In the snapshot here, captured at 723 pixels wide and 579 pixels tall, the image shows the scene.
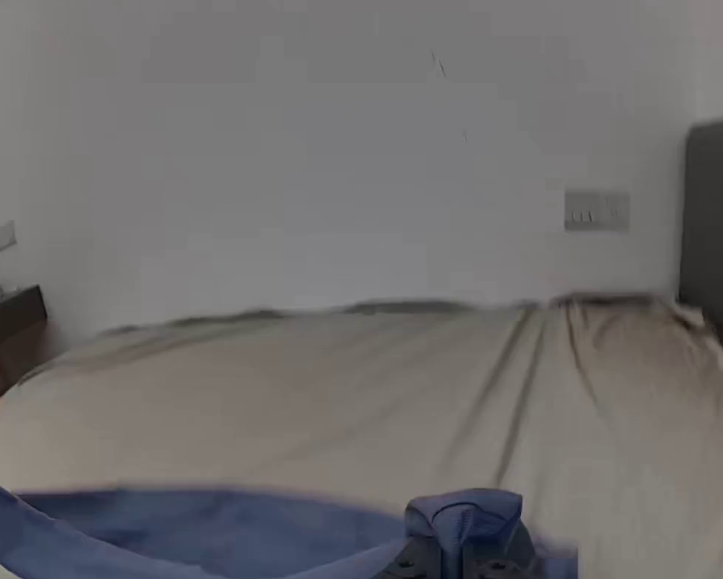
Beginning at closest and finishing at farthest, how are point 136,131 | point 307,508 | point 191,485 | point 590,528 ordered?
point 590,528
point 307,508
point 191,485
point 136,131

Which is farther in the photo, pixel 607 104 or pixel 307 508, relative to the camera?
pixel 607 104

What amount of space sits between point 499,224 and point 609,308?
36.1 centimetres

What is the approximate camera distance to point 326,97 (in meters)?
1.070

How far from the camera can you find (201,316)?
1334 mm

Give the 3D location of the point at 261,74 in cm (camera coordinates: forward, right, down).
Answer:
(108.9, -29.5, -59.7)

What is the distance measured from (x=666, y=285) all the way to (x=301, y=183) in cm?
105.7

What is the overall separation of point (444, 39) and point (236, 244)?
2.608 ft

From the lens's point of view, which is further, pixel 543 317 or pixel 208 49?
pixel 208 49

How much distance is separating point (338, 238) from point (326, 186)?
5.66 inches

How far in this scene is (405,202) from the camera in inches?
43.28

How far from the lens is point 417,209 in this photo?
1.098 m

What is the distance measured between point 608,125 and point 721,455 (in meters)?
0.864

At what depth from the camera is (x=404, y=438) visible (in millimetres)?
554

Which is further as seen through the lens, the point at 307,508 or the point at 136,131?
the point at 136,131

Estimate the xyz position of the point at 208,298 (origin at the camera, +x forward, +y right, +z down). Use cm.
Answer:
(131.0, -48.6, 1.5)

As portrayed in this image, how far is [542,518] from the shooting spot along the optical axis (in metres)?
0.359

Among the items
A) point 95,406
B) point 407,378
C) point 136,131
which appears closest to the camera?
point 407,378

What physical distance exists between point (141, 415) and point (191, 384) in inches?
5.22

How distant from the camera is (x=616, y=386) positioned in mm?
588

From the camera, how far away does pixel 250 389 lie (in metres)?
0.785

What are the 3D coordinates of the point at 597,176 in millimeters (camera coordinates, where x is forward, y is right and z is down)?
(961, 588, -317)

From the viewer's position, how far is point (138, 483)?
53.1 cm
